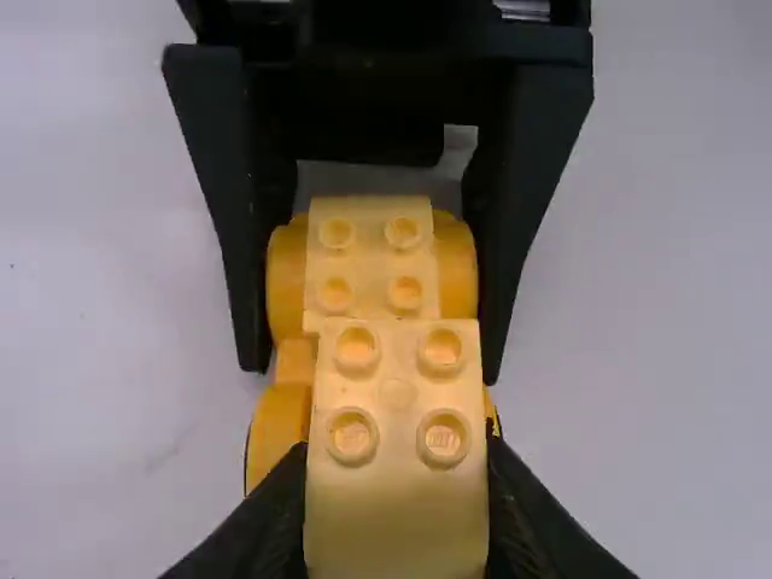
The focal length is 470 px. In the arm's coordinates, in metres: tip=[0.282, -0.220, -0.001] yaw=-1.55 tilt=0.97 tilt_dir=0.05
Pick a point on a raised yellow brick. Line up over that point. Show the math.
Raised yellow brick: at (397, 508)
Where the gripper would land: (398, 465)
Error right in the image ≈ 0.001 m
Error up in the image ≈ -0.009 m
Image right, in the arm's axes = (cos(yaw), sin(yaw)) = (cos(-1.55), sin(-1.55)) = (0.021, -1.000)
Image up, in the arm's axes = (-sin(yaw), cos(yaw)) = (1.000, 0.021)
Move = error right × image right + error up × image up = 0.001 × (0.021, -1.000) + (-0.009) × (1.000, 0.021) = (-0.009, -0.001) m
Target = tip + move = (0.282, -0.220) + (-0.009, -0.001) = (0.273, -0.221) m
Distance to move = √((-0.009)² + (-0.001)²) = 0.009 m
Lined up to begin with (within 0.02 m)? 0.009 < 0.02, so yes
